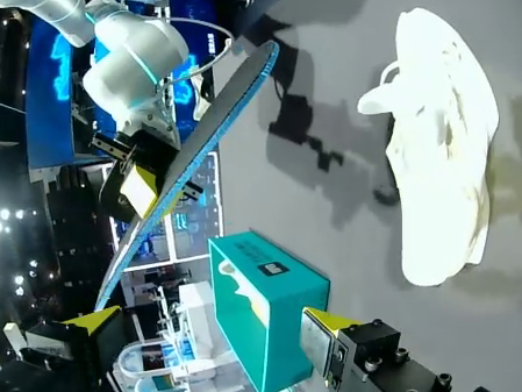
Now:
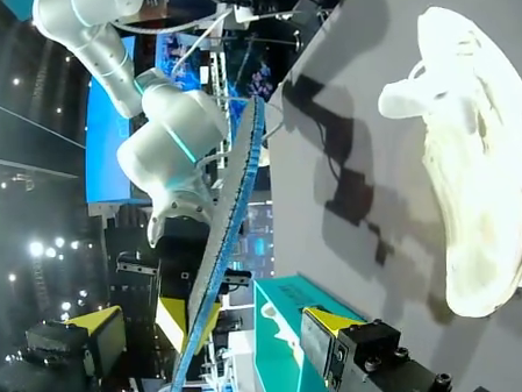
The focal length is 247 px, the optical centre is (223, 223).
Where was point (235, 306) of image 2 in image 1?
[182, 259]
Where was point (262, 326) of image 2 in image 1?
[220, 282]
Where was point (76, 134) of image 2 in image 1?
[14, 99]
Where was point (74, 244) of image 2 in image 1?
[19, 214]
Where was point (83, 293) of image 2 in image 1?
[33, 264]
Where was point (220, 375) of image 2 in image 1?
[176, 330]
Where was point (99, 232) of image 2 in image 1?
[42, 197]
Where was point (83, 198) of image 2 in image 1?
[24, 164]
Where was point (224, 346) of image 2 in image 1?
[177, 300]
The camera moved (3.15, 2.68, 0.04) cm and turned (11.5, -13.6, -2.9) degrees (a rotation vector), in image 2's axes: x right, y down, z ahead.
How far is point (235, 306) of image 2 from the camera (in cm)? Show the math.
Match in image 1: (182, 259)
Lens distortion: small
Corrected for the turn = (182, 259) rotated by (-11.5, 13.6, 2.9) degrees = (238, 311)
Parallax in y = 311 − 306 = 5 px, too small to triangulate
Depth by eye ≈ 593.2 cm
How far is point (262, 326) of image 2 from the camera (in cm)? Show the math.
Match in image 1: (220, 282)
Lens distortion: too large to triangulate
Depth by eye ≈ 69.0 cm
